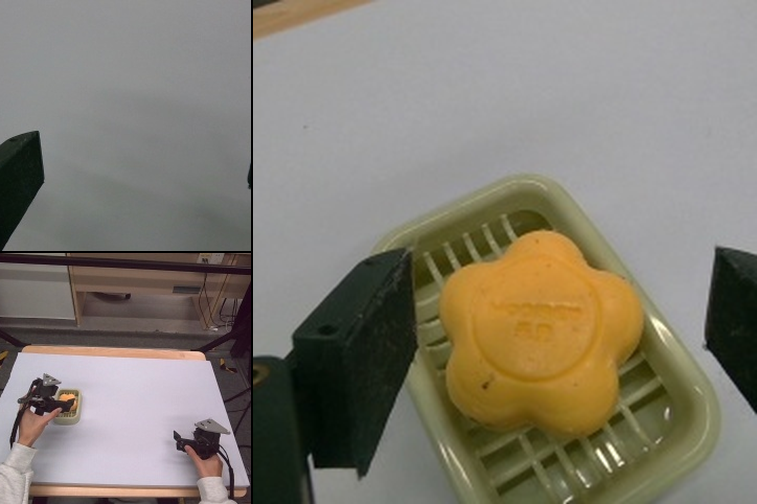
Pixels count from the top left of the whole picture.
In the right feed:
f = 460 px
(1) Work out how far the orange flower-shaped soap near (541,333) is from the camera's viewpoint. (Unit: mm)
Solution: The orange flower-shaped soap near (541,333) sits about 123 mm away.
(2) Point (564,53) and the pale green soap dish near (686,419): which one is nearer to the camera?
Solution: The pale green soap dish near (686,419).
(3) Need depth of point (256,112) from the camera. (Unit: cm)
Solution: About 26.0 cm.
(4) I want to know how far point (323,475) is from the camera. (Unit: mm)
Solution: That's 166 mm.
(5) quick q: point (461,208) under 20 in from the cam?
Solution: yep
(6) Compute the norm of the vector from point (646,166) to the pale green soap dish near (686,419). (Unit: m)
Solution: Straight line: 0.126 m.
